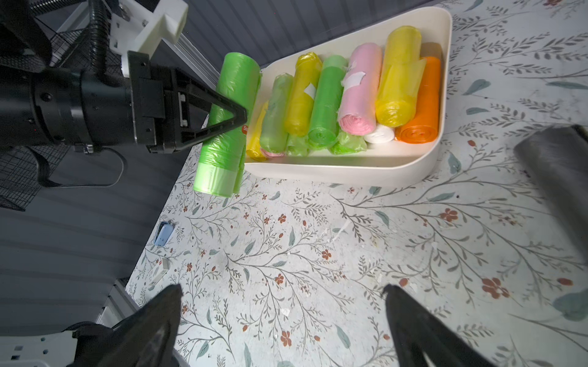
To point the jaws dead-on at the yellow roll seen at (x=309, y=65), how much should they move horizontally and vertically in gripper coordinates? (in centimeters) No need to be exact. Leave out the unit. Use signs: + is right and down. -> 4, -9
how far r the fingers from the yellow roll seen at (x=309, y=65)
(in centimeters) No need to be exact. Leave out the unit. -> 38
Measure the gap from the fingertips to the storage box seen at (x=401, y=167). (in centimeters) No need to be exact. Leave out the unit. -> 20
